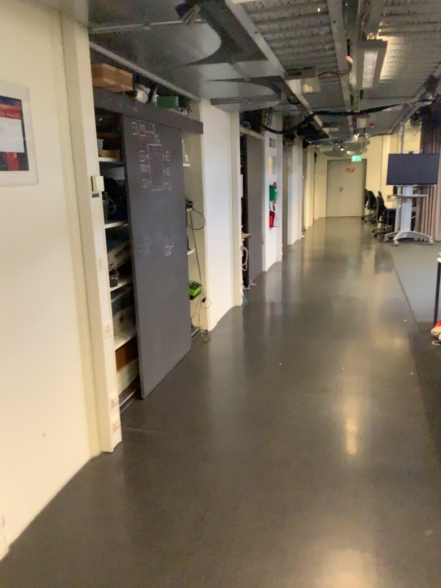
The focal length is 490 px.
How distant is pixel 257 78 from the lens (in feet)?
11.2

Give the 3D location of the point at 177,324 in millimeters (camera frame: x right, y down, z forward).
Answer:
(-369, 262, 4039)

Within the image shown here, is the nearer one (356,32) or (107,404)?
(356,32)

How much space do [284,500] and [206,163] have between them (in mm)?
3211

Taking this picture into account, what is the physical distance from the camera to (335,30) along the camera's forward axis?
220 cm

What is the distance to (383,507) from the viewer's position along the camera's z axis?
2232 mm

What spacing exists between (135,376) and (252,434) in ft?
3.48

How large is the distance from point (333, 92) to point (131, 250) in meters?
1.89

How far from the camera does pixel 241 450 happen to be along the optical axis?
9.00ft

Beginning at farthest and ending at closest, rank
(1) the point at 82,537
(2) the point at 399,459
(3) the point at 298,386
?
(3) the point at 298,386 > (2) the point at 399,459 > (1) the point at 82,537

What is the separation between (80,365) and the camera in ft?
8.49

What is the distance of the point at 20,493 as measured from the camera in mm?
2133

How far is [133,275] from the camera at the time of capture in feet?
10.6

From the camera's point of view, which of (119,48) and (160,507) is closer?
(160,507)

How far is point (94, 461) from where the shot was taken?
2.67m

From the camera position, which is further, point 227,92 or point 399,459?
point 227,92

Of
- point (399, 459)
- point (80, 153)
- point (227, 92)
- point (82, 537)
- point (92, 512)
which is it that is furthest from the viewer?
point (227, 92)

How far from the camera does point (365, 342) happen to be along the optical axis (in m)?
4.41

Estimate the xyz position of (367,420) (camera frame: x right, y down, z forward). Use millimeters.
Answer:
(906, 794, 3021)

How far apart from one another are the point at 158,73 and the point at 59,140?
1117mm

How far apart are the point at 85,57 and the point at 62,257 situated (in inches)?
38.1

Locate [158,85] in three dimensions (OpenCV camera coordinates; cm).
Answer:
(-44, -146, 343)

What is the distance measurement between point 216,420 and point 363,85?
8.08ft
